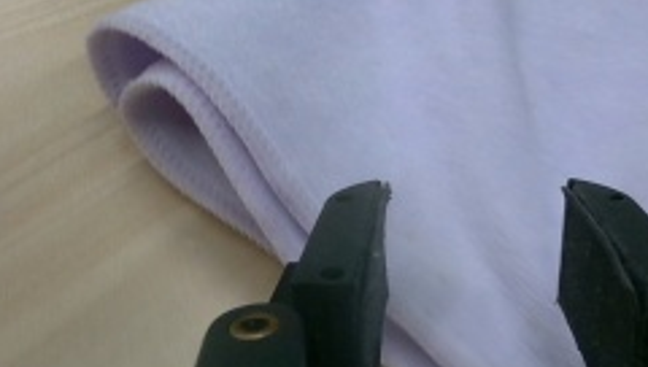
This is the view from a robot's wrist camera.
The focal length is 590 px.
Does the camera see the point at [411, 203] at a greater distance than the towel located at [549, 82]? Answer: No
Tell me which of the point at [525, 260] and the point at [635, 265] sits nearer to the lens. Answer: point at [635, 265]
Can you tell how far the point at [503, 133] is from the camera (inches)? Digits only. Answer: 7.1
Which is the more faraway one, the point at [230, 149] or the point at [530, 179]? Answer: point at [530, 179]
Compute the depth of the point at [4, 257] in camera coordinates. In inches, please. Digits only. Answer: 5.9
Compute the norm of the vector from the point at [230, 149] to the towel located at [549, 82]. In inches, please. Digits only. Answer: 4.9
